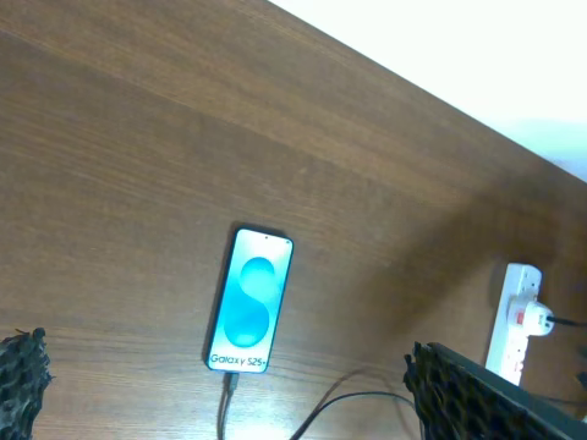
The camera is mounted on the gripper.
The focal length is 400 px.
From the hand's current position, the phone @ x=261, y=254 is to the right.
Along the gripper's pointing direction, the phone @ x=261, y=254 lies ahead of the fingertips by 31cm.
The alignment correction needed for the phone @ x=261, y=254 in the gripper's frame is 3cm right and 16cm down.
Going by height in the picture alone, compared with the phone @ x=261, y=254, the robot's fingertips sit lower.
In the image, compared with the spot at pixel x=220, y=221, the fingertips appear lower.
